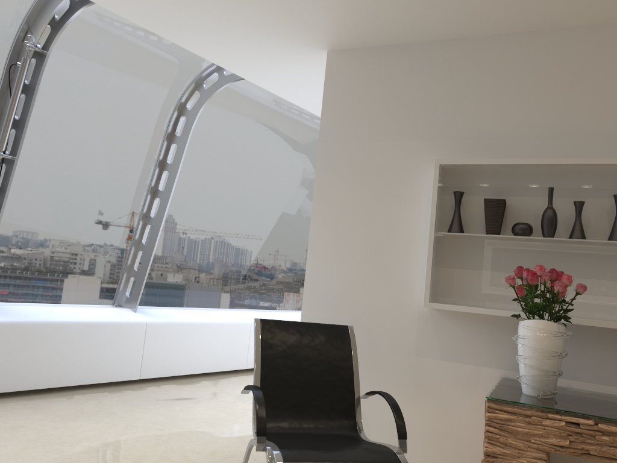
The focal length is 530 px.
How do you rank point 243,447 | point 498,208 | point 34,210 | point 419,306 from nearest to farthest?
point 498,208, point 419,306, point 243,447, point 34,210

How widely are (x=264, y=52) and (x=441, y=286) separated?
2213 mm

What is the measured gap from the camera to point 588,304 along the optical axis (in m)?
2.89

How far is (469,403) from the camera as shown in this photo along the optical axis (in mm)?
3235

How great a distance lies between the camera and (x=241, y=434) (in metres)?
4.06

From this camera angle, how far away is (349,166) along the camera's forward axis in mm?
3758

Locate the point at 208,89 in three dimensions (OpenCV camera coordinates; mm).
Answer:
(-992, -1412, 5317)

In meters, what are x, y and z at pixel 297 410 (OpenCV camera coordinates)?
(-0.06, 0.99, 2.95)

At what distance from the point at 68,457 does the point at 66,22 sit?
10.1 feet

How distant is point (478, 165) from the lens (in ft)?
10.6

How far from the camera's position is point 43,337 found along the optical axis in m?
4.62

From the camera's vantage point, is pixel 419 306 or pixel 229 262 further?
pixel 229 262

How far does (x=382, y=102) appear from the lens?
3715 millimetres

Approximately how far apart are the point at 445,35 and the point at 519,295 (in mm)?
1826

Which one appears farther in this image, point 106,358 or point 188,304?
point 188,304

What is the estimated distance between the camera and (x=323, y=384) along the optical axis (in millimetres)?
3056

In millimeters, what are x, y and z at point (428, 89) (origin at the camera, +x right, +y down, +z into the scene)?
(804, -954, 3592)

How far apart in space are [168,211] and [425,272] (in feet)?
11.1

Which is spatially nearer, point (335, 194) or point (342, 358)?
point (342, 358)

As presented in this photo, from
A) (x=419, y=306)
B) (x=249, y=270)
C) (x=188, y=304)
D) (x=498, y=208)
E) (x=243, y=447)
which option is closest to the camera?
(x=498, y=208)

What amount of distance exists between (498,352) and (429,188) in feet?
3.62

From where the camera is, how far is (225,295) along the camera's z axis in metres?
6.93

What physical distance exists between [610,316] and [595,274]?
0.77 feet
